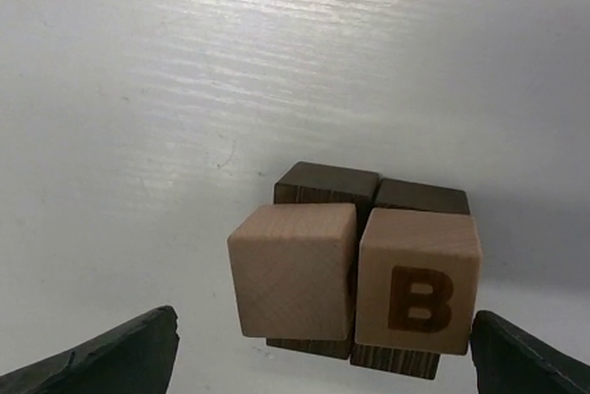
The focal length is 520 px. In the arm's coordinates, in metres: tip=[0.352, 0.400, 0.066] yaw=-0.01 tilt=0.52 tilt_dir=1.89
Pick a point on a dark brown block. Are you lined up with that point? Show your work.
Dark brown block: pixel (311, 183)
Spot straight below the gripper: (322, 322)
Gap right in the picture ≈ -0.008 m
Gap up in the picture ≈ 0.035 m
Picture right, in the arm's axes = (cos(yaw), sin(yaw)) = (cos(-0.01), sin(-0.01)) = (1.000, -0.010)
Picture up, in the arm's axes = (-sin(yaw), cos(yaw)) = (0.010, 1.000)
Move = gap right · picture right + gap up · picture up = -0.008 · (1.000, -0.010) + 0.035 · (0.010, 1.000) = (-0.008, 0.035) m
New position = tip + move = (0.352, 0.400) + (-0.008, 0.035) = (0.344, 0.435) m
Distance to move = √((-0.008)² + 0.035²) = 0.036 m
Lined up (within 0.02 m)? 0.036 ≥ 0.02, so no
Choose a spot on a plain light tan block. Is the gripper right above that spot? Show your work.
Plain light tan block: pixel (291, 254)
Spot straight below the gripper: (322, 322)
Gap right in the picture ≈ -0.005 m
Gap up in the picture ≈ 0.025 m
Picture right, in the arm's axes = (cos(yaw), sin(yaw)) = (cos(-0.01), sin(-0.01)) = (1.000, -0.010)
Picture up, in the arm's axes = (-sin(yaw), cos(yaw)) = (0.010, 1.000)
Move = gap right · picture right + gap up · picture up = -0.005 · (1.000, -0.010) + 0.025 · (0.010, 1.000) = (-0.005, 0.025) m
New position = tip + move = (0.352, 0.400) + (-0.005, 0.025) = (0.347, 0.425) m
Distance to move = √((-0.005)² + 0.025²) = 0.025 m
Lined up (within 0.02 m)? 0.025 ≥ 0.02, so no
